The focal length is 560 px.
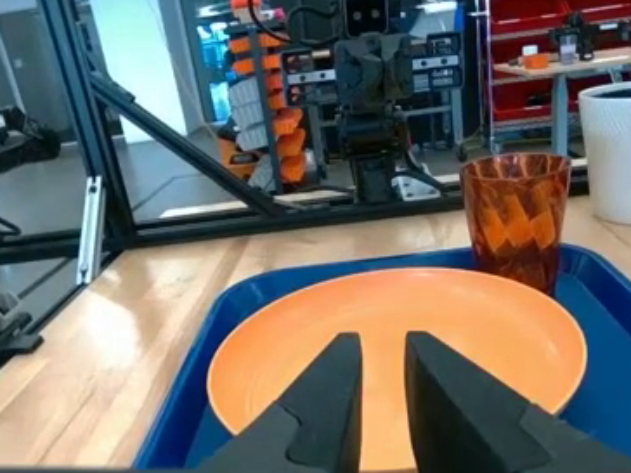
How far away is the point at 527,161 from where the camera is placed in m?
0.484

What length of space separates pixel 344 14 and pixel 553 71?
105.73 inches

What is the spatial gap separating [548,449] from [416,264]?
0.490m

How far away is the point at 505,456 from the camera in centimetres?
5.9

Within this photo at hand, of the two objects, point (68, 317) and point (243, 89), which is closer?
point (68, 317)

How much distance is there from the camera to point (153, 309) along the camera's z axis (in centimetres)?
57.8

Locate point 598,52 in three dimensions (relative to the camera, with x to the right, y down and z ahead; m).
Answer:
(1.532, -0.991, 3.018)

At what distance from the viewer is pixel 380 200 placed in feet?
2.429

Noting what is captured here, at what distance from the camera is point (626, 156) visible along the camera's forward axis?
0.564 metres

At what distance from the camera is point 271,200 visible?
29.71 inches

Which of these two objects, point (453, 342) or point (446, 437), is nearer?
point (446, 437)

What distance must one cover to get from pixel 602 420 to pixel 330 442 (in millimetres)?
324

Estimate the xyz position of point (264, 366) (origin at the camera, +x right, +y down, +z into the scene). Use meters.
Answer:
(-0.035, 0.090, 0.387)

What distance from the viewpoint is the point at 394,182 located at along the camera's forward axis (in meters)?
0.758

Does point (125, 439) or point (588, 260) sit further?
point (588, 260)

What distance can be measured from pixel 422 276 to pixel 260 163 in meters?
3.381

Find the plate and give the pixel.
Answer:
(394, 359)

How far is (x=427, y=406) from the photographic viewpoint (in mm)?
86
